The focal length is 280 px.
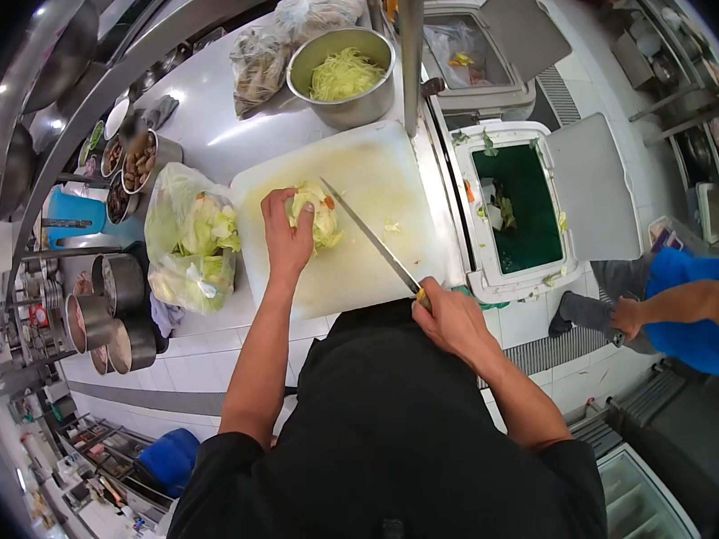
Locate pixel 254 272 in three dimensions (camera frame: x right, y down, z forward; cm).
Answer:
(-22.5, 0.6, 56.7)

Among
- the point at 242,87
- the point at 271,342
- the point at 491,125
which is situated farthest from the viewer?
the point at 491,125

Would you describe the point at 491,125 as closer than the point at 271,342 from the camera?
No

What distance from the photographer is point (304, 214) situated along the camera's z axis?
408 mm

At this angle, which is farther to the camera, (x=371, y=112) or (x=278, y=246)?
(x=371, y=112)

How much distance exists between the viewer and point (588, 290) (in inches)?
47.83

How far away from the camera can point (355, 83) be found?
0.478m

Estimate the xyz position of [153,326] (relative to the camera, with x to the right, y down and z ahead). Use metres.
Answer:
(-0.618, 0.163, 0.645)

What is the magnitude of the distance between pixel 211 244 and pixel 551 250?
3.132 feet

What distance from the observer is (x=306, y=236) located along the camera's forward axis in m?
0.411

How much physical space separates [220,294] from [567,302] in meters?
1.465

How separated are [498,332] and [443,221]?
1081mm

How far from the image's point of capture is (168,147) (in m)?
0.532

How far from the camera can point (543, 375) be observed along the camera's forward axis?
4.140 feet

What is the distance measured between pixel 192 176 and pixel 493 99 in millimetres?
809

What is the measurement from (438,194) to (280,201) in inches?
11.68

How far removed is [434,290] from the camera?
1.246 ft

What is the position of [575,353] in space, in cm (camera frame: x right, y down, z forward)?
(130.5, 49.7, 123.8)

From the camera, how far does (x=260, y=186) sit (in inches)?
21.10

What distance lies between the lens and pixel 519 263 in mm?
809

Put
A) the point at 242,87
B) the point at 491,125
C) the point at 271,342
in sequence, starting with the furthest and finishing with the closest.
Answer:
1. the point at 491,125
2. the point at 242,87
3. the point at 271,342

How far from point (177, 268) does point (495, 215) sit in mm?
1089
